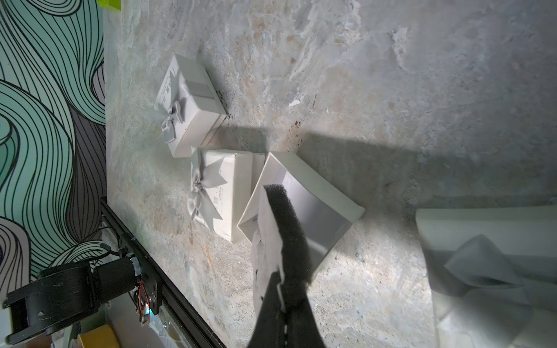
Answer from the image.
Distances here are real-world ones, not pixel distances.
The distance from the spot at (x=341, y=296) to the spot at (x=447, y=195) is 10.0cm.
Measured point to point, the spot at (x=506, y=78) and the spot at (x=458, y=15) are 4.0cm apart.
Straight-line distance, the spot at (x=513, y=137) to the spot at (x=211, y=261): 28.4cm.
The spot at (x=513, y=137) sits 9.6cm from the camera.
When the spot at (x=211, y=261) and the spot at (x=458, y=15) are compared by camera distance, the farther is the spot at (x=211, y=261).
